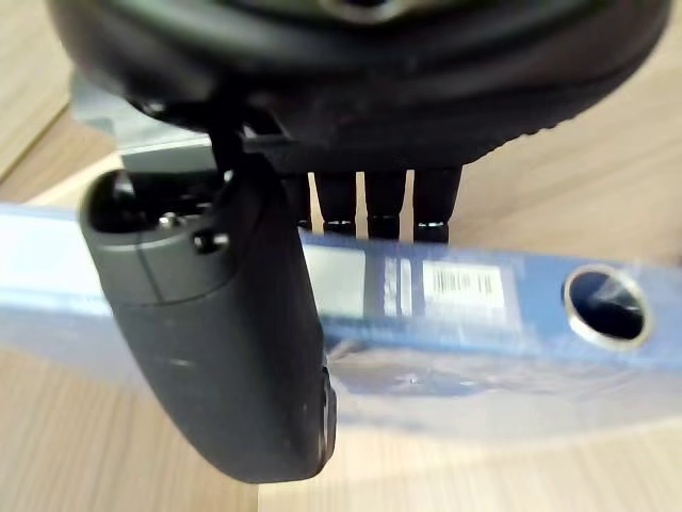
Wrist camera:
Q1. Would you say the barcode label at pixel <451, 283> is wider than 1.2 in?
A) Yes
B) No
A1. B

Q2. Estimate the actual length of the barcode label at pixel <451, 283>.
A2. 0.9 in

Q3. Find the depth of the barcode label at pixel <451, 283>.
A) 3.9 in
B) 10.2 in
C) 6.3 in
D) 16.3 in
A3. A

